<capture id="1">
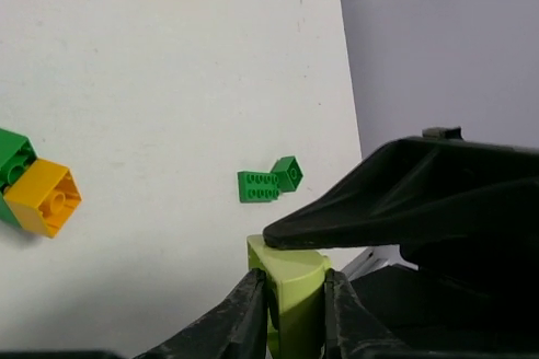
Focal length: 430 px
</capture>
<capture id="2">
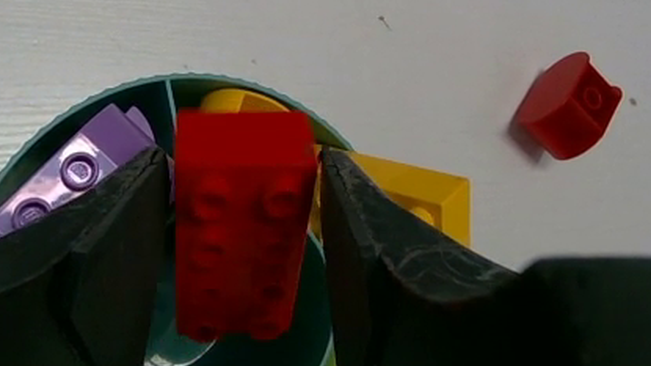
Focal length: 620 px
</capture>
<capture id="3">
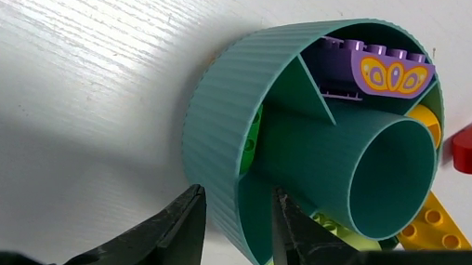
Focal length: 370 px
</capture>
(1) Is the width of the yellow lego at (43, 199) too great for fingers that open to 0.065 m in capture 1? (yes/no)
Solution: No.
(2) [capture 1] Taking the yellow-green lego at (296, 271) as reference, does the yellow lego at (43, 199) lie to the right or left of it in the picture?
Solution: left
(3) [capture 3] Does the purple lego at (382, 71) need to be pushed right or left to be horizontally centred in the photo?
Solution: left
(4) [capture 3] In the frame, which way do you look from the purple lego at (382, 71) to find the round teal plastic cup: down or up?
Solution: down
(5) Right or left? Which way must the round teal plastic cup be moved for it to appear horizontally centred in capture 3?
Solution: left
